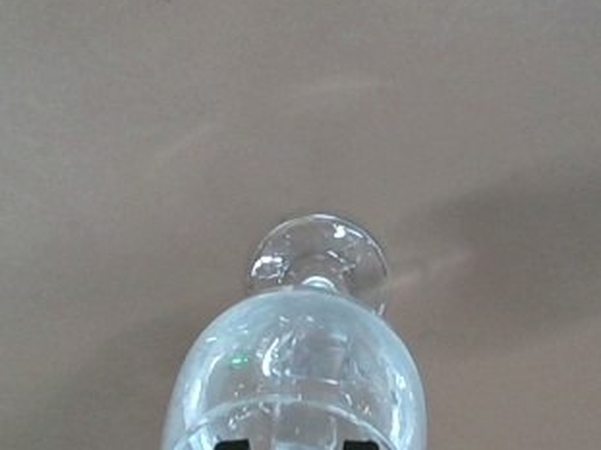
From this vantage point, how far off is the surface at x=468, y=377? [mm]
Approximately 379 mm
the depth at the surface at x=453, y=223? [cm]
Approximately 36.3 cm
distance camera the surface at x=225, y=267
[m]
Approximately 0.376 m
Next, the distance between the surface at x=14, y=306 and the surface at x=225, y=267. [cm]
Approximately 11.0 cm
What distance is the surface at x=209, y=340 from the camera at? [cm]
Approximately 18.7 cm
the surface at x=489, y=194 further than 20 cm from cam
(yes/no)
Yes
